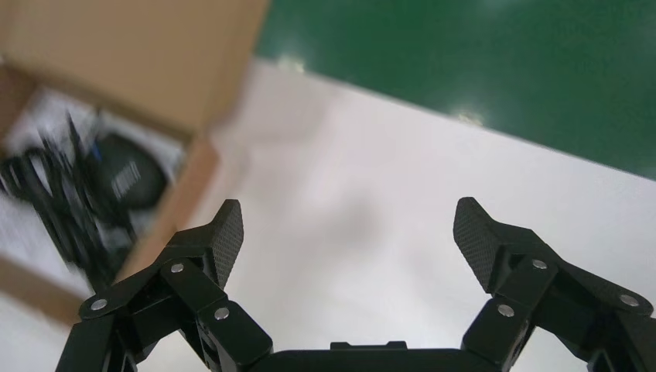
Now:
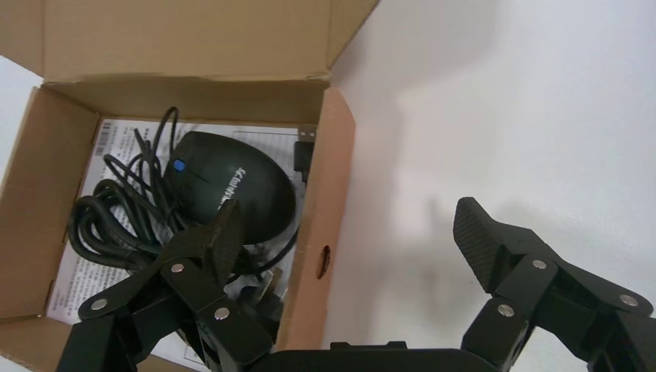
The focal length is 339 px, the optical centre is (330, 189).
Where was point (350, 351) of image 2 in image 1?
on the gripper
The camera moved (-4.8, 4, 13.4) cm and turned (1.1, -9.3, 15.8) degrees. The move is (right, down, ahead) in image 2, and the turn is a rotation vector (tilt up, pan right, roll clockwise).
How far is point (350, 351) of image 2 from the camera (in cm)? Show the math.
In image 1: it moves with the camera, so can't triangulate
Estimated depth ≈ 6.8 cm
